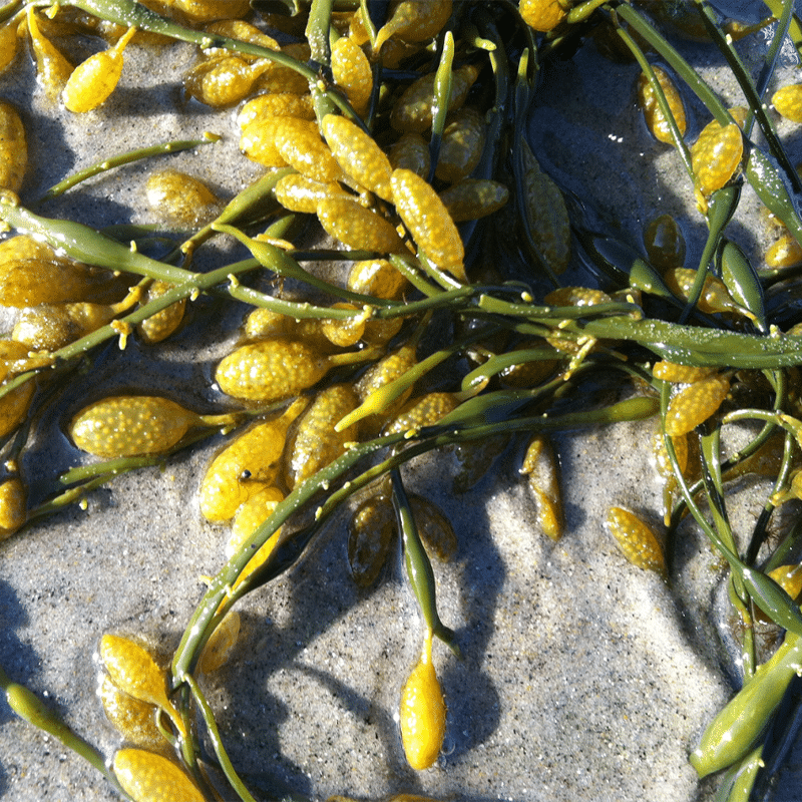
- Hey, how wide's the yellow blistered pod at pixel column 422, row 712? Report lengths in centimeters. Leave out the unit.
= 0.8
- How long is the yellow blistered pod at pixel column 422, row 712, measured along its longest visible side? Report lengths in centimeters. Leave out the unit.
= 2.5
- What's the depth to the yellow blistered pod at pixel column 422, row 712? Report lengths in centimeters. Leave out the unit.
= 18.5
